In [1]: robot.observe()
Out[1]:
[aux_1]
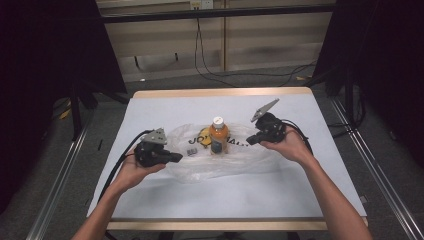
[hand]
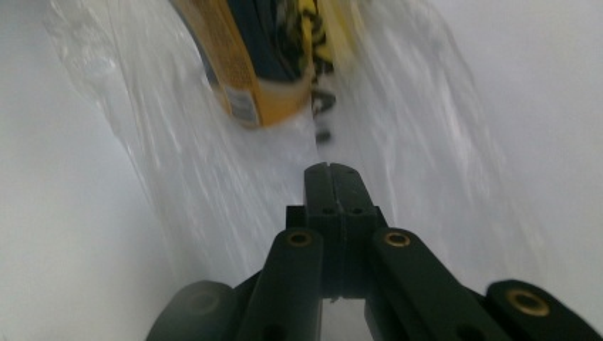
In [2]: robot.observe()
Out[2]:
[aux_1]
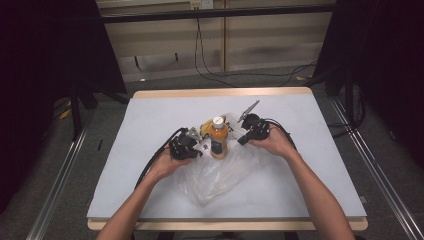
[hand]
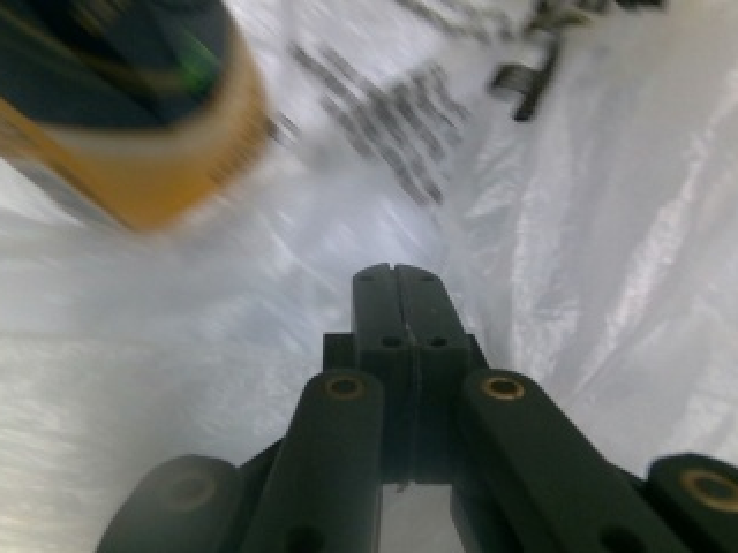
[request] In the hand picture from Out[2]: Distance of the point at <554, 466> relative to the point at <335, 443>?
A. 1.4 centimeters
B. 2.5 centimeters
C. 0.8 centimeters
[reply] B
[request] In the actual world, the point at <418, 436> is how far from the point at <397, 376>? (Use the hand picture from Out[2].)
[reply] 1.0 centimeters
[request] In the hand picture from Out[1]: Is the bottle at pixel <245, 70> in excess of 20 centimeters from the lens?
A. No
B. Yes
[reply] A
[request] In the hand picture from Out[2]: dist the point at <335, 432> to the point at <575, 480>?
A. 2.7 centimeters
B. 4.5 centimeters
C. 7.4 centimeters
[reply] A
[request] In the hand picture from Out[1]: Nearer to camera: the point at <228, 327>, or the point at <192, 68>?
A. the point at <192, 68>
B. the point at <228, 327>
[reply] B
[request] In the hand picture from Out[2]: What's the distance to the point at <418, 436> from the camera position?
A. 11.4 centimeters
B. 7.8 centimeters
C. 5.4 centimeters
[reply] B
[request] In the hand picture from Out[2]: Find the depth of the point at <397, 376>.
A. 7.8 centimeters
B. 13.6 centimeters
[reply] A
